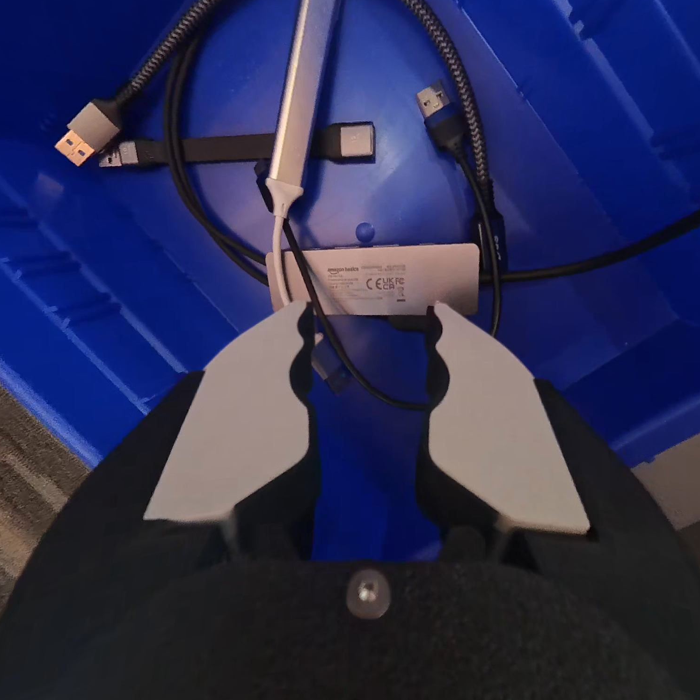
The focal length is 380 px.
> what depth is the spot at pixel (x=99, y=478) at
Roughly 7.1cm
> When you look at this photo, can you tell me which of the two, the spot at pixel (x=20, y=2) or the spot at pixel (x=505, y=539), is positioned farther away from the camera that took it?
The spot at pixel (x=20, y=2)
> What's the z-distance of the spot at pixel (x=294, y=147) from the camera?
Roughly 16.4cm
